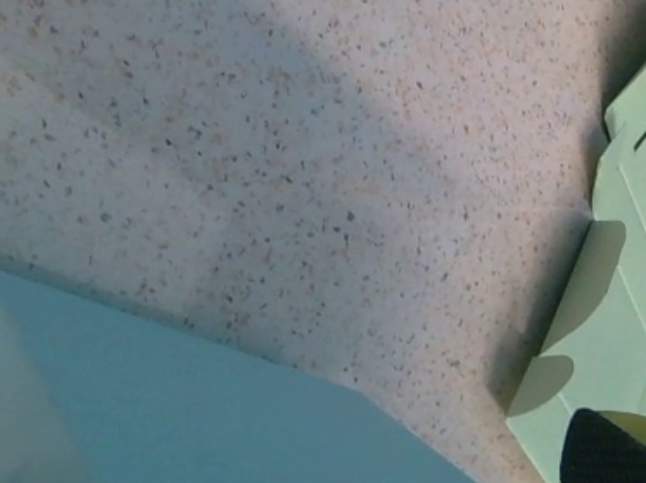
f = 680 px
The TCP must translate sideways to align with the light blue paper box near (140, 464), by 1.8 cm to the left.
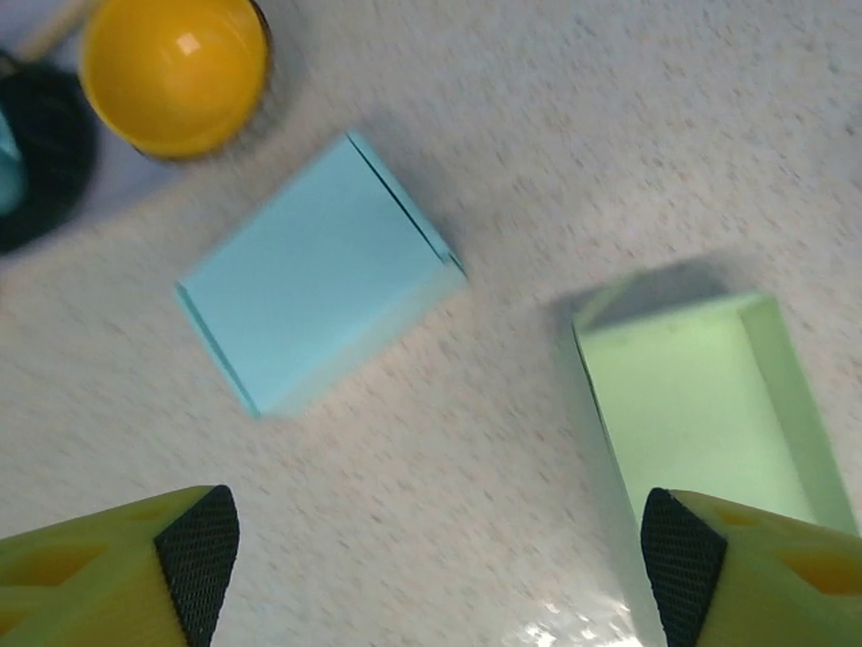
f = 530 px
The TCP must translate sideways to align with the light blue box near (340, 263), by 5.8 cm to the left.
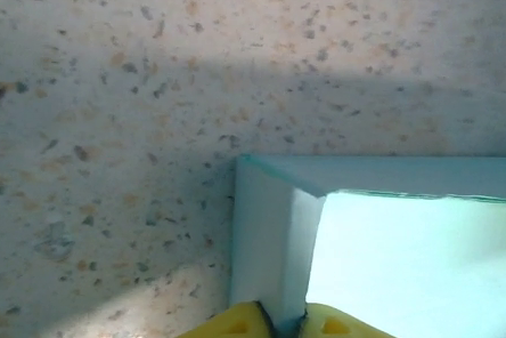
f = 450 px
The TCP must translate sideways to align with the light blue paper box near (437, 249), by 5.4 cm to the right.
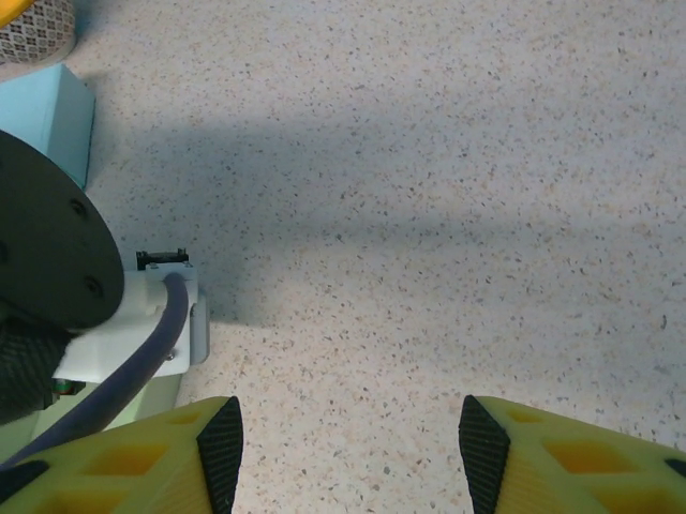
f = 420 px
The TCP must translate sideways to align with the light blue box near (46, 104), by 24.4 cm to the left.
